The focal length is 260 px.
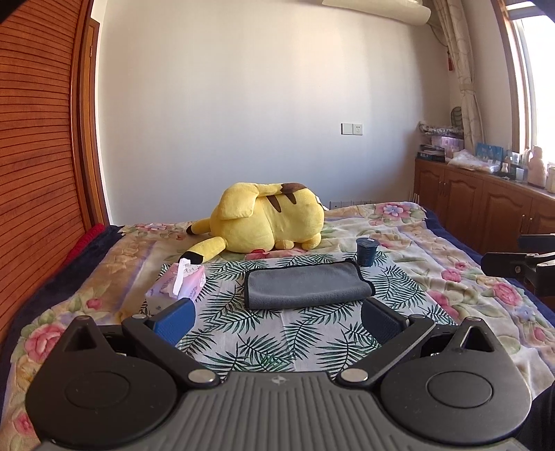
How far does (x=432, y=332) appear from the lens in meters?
0.081

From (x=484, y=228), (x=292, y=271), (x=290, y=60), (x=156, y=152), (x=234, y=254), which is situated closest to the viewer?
(x=292, y=271)

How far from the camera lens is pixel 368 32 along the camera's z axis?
1416mm

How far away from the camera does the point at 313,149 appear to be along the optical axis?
5.761 ft

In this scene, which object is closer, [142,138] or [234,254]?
[234,254]

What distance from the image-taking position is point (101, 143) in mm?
1516

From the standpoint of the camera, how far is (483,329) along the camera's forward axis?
71 millimetres

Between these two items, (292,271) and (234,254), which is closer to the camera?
(292,271)

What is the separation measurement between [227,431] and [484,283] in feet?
2.708

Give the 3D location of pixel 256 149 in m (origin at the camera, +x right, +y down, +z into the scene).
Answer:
(-0.170, -0.631, 1.717)

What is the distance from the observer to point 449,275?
2.124ft

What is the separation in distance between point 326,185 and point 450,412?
1.904 m

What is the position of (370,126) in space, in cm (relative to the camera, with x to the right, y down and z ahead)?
(67.2, -84.9, 171.7)

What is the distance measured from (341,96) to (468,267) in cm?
147.6

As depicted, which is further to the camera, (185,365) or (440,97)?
(440,97)

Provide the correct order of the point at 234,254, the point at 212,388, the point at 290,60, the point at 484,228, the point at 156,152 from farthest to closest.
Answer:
1. the point at 156,152
2. the point at 290,60
3. the point at 484,228
4. the point at 234,254
5. the point at 212,388

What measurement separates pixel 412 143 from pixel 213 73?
160.4cm

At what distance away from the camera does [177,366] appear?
2.47 inches

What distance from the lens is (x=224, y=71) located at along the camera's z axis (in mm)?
1471

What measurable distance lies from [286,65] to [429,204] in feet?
4.818

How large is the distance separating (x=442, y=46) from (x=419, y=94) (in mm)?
639

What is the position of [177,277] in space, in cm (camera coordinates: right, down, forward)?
(-21.6, 7.6, 50.8)

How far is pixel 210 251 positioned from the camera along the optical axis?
757mm
